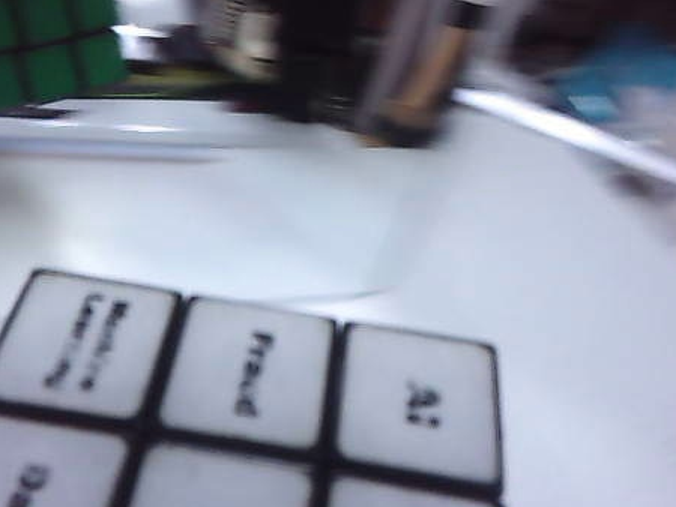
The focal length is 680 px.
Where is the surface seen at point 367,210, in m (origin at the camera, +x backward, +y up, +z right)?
(-0.294, 0.018, 0.012)

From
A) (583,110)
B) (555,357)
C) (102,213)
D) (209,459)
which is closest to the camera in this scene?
(209,459)

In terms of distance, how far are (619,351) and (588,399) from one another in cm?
4.1

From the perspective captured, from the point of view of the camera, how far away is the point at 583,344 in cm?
28.1

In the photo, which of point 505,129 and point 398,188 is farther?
point 505,129

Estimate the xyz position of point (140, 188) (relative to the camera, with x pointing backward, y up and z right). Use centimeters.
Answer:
(-24.6, 2.4, -7.2)

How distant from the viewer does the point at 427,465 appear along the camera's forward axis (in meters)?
0.076

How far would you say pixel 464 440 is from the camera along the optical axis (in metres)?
0.080

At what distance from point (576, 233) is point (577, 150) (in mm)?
103

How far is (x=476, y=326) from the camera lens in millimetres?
263

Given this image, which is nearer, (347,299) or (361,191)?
(347,299)

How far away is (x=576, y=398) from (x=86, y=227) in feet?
0.600

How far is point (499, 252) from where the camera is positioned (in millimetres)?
309

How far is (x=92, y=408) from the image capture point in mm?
72

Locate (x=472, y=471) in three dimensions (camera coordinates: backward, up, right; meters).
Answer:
(-0.078, -0.025, 0.015)

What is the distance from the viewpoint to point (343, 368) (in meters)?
0.083

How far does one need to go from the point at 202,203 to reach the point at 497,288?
0.415ft

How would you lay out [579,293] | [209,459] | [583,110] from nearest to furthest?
1. [209,459]
2. [579,293]
3. [583,110]

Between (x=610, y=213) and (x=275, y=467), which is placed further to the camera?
(x=610, y=213)

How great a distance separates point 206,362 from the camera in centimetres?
7.7

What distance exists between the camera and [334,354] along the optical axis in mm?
84

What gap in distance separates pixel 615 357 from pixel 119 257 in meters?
0.198

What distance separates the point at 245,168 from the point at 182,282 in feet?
0.253
